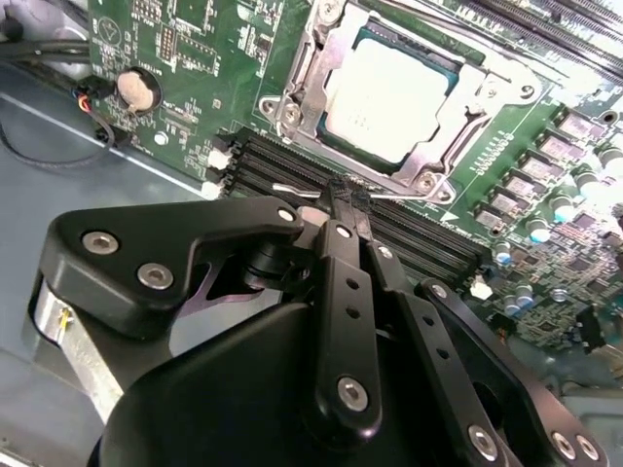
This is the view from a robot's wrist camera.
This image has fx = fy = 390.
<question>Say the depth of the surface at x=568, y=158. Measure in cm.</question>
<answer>15.7 centimeters</answer>
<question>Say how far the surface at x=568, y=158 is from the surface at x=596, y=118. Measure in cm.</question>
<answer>1.8 centimeters</answer>
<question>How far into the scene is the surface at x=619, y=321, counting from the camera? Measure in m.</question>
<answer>0.196 meters</answer>
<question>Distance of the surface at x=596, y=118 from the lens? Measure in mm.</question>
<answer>147 millimeters</answer>
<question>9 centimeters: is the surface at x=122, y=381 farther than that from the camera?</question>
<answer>no</answer>
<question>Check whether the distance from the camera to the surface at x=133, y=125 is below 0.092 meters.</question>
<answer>no</answer>
